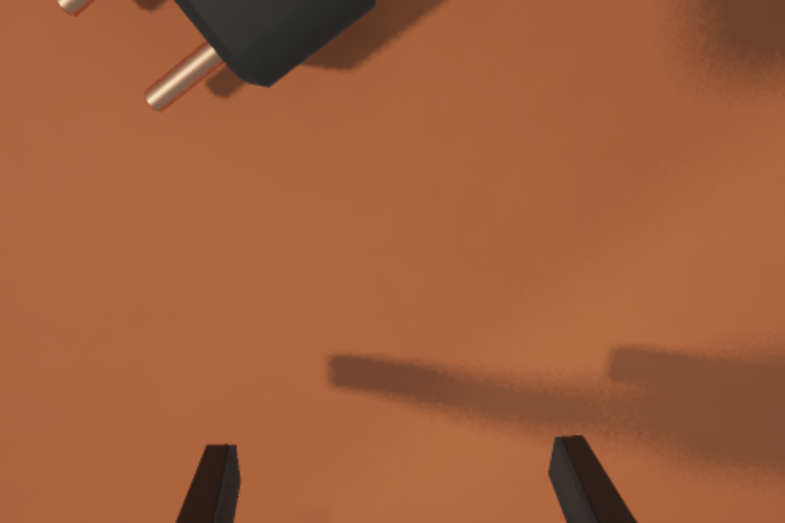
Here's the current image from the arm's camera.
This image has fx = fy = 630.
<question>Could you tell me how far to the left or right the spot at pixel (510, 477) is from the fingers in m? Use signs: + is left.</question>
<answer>-0.04</answer>
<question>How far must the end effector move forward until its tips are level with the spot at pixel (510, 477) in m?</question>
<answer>0.04</answer>
